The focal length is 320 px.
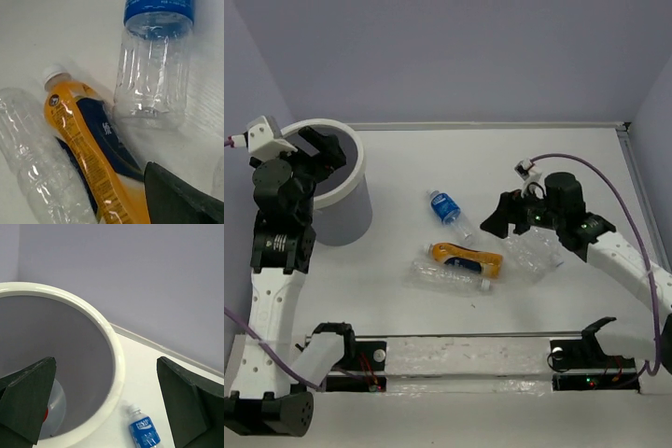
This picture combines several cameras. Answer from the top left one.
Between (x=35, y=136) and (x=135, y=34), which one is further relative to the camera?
(x=35, y=136)

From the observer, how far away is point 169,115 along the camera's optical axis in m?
0.30

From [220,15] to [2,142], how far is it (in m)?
0.25

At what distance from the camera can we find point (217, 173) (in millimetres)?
255

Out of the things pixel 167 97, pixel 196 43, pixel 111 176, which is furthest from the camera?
pixel 196 43

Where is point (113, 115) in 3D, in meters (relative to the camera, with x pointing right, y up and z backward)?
(0.001, -0.004, -0.321)

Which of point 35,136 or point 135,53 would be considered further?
point 35,136

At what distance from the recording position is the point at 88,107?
302 millimetres

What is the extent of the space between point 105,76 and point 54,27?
0.11 metres

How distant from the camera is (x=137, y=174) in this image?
27.7 cm

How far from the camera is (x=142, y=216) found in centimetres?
25.1

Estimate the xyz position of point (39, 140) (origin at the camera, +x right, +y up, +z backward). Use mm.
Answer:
(-77, -30, -330)

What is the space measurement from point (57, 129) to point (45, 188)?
59 mm

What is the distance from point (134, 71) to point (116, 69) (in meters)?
0.07

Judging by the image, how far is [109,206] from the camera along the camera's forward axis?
0.856ft

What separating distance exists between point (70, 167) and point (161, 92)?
0.369 feet

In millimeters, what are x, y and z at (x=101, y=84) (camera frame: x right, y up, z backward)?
(-12, 31, -360)

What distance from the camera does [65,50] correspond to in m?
0.39

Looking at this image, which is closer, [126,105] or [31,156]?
[126,105]

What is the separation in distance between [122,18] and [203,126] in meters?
0.15

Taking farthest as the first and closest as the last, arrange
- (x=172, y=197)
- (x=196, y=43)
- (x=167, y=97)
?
1. (x=196, y=43)
2. (x=167, y=97)
3. (x=172, y=197)

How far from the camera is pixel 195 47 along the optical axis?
0.32 meters

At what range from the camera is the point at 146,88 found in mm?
288
